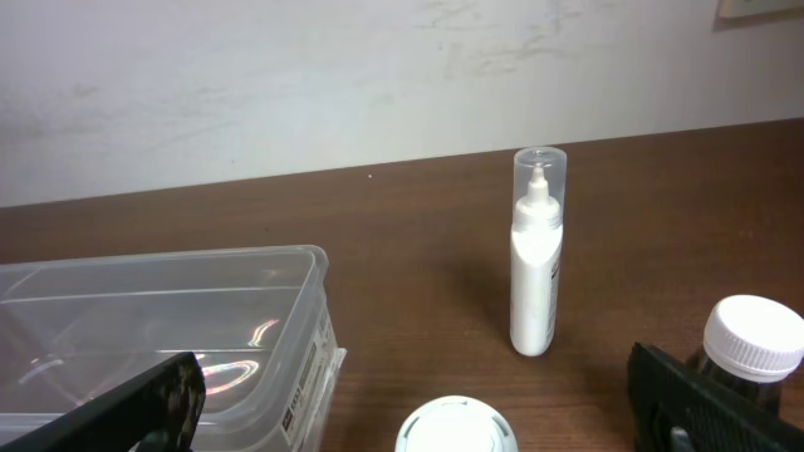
Estimate the camera's range to the dark bottle at column 749, row 355. Measure in cm. Digits only. 15.4
Estimate the camera's range to the white bottle at column 537, row 230. Measure in cm. Digits only. 24.6
sideways offset the dark bottle at column 749, row 355 vs gripper
Measure in cm. Digits only. Use signs: + is left. -13.4
Work out how far left or right the white bottle at column 537, row 230 is from the claw. Measure in cm. Digits only. Count left as positive. -8.3
